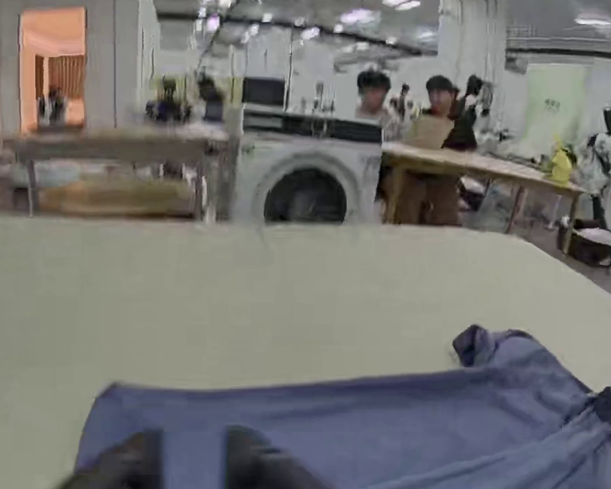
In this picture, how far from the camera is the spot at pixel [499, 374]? 45.7 centimeters.
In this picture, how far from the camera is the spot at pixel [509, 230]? 279.5 centimeters.
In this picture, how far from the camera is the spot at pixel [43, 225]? 74.7 centimeters.
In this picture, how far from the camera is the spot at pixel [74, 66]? 495.7 centimeters.
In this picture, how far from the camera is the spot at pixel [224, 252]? 77.1 centimeters.
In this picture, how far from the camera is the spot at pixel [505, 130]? 423.9 centimeters.
